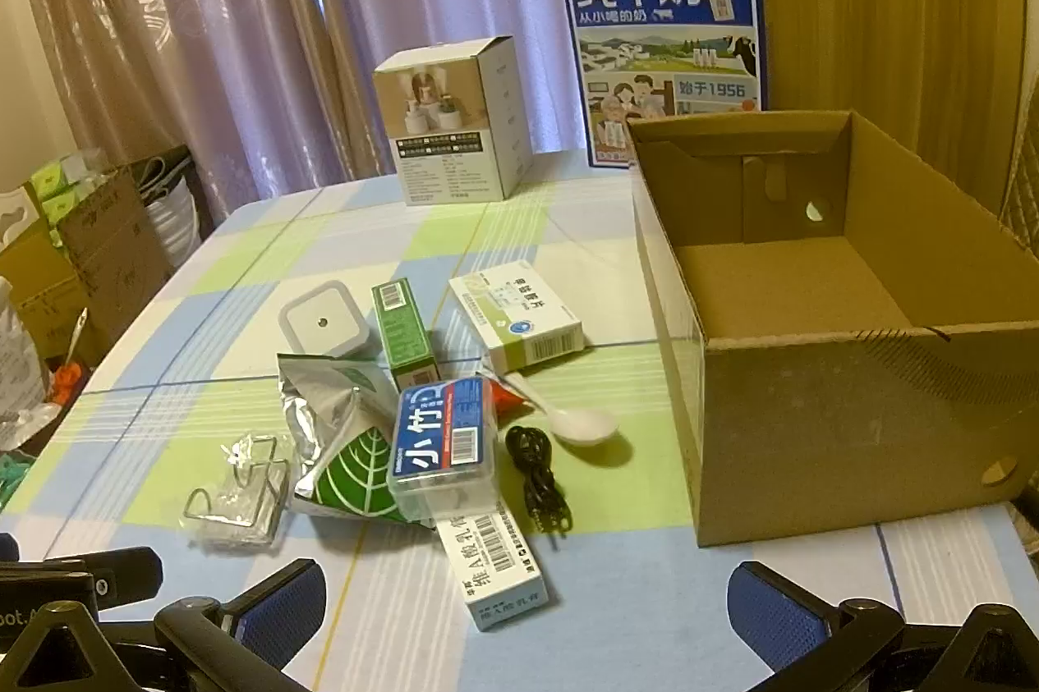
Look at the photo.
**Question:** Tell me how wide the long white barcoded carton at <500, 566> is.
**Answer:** Roughly 3.9 centimeters.

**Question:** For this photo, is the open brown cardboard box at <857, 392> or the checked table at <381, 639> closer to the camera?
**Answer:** The open brown cardboard box.

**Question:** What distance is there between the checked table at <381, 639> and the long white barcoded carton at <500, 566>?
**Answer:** Roughly 7.7 centimeters.

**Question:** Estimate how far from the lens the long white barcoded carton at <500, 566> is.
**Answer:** Roughly 29.6 centimeters.

